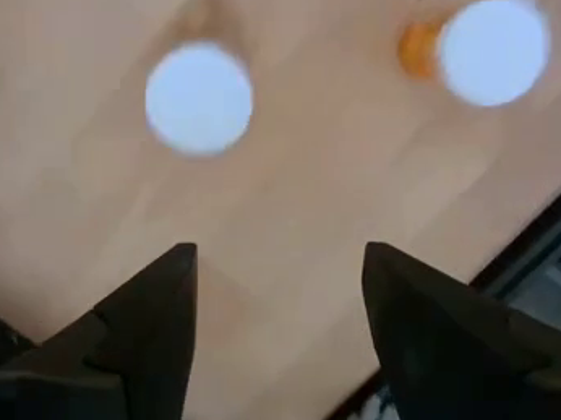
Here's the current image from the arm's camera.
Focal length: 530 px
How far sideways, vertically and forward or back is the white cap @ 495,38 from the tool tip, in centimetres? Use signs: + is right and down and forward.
(10.0, -3.6, 12.7)
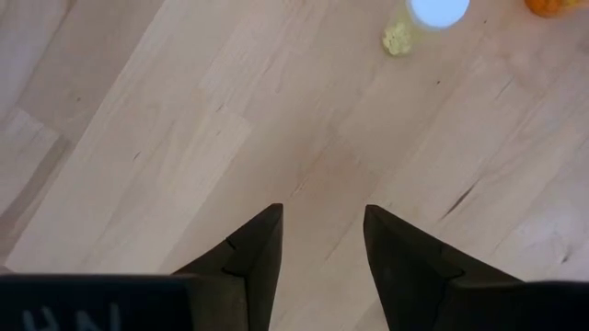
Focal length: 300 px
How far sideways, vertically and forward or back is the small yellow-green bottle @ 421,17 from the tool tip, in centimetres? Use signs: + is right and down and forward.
(4.6, -7.4, 5.3)
